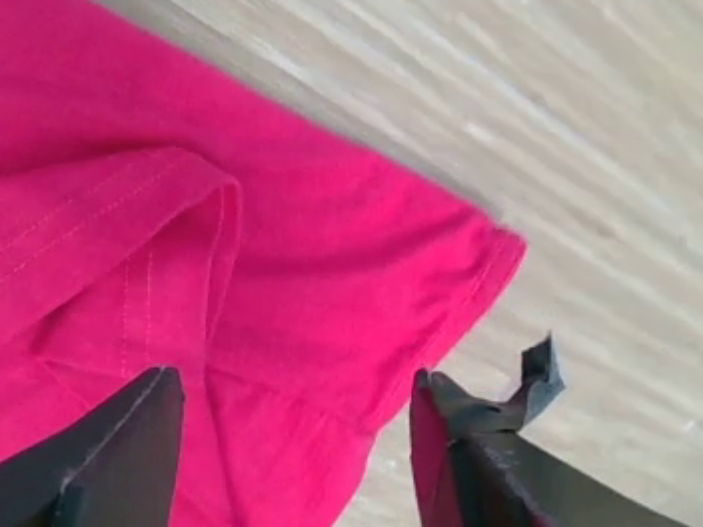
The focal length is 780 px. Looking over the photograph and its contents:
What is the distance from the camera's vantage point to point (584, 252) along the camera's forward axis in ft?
1.063

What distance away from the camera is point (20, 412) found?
0.721 ft

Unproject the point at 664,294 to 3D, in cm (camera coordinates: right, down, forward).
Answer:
(13.7, 1.4, 35.0)

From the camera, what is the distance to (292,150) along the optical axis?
0.249 meters

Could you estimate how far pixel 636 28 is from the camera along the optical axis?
1.039 feet

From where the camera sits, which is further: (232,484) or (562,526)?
(232,484)

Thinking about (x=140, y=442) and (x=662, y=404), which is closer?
(x=140, y=442)

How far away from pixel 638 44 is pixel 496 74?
0.070m

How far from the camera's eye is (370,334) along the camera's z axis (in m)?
0.269

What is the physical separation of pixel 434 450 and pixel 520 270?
0.195 metres

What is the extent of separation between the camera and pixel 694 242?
0.353m

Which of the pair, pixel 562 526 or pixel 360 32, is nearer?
pixel 562 526

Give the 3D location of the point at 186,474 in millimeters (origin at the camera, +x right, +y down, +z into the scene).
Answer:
(-53, 67, 244)

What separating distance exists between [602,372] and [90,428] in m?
0.278

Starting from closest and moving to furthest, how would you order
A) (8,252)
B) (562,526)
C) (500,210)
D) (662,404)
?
(562,526) → (8,252) → (500,210) → (662,404)

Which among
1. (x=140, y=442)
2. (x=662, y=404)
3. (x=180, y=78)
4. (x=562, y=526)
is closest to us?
(x=562, y=526)

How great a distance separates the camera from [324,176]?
0.835 ft

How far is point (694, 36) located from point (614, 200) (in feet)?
0.248

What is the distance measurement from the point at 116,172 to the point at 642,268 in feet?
0.747

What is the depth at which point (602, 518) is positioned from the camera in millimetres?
81

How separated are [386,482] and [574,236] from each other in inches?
4.84

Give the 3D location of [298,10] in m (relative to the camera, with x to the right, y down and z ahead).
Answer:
(-0.017, -0.080, 0.251)

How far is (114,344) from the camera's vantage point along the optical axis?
8.57 inches
